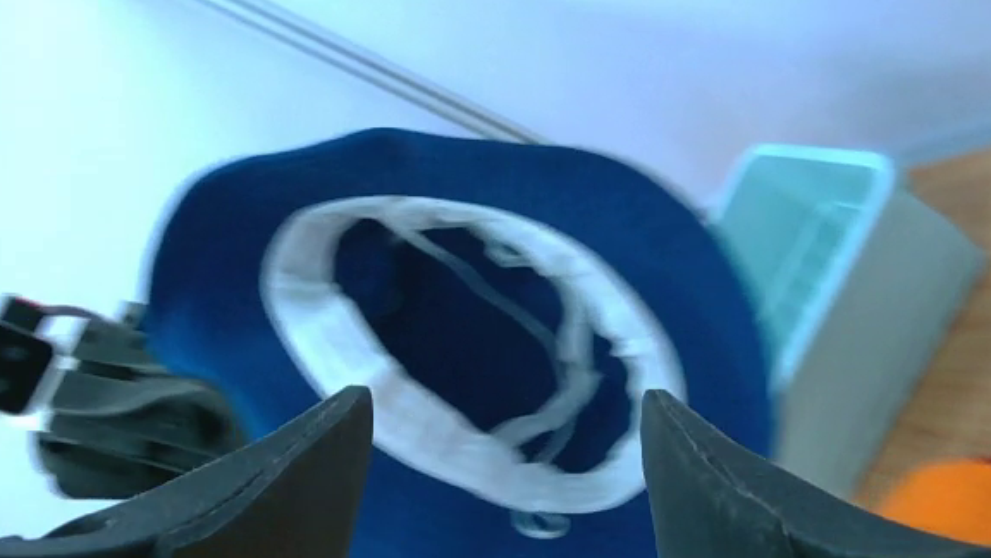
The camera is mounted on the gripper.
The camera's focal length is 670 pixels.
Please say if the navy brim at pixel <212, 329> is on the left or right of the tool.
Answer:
Left
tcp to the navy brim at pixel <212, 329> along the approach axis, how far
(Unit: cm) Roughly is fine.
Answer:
9 centimeters
